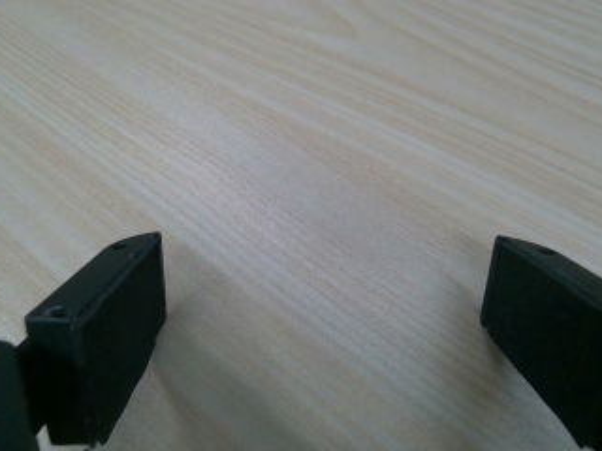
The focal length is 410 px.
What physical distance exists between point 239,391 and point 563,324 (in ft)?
0.22

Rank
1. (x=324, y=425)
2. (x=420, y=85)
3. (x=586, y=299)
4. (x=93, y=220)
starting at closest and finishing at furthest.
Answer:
(x=586, y=299) → (x=324, y=425) → (x=93, y=220) → (x=420, y=85)

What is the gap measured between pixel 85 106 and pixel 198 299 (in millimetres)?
82

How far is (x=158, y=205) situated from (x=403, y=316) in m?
0.07

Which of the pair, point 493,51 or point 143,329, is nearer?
point 143,329

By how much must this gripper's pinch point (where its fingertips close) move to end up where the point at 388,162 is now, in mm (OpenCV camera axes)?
(23, -26, 16)

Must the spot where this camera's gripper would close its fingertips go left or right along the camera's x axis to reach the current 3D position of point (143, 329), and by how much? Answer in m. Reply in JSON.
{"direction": "left", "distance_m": 0.034}

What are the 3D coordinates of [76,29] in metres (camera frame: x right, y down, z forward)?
(-0.088, -0.077, 0.155)

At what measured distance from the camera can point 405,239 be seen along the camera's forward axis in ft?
0.38

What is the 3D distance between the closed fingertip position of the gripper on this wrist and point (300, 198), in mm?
17

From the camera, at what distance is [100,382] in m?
0.06

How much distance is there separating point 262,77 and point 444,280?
0.09 meters

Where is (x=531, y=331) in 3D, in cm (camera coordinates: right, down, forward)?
(4.2, 2.0, 7.7)

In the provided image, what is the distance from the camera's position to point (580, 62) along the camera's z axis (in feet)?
0.51

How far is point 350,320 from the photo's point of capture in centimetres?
10.4

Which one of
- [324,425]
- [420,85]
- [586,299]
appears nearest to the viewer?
[586,299]

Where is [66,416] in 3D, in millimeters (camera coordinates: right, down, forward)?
(-35, 28, 59)

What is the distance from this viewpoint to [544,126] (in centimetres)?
13.9

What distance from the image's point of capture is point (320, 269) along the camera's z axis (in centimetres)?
11.1

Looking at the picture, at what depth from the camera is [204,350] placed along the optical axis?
0.10 metres

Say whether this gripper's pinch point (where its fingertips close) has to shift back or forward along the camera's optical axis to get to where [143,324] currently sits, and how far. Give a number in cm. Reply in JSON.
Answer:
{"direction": "back", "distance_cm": 3.5}

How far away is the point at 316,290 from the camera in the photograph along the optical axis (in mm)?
108

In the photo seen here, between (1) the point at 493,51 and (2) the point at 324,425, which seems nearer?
(2) the point at 324,425

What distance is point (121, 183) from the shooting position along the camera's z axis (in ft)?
0.40

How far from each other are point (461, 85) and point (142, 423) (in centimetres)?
14.4

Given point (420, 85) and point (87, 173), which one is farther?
point (420, 85)

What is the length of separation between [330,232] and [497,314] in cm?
4.7
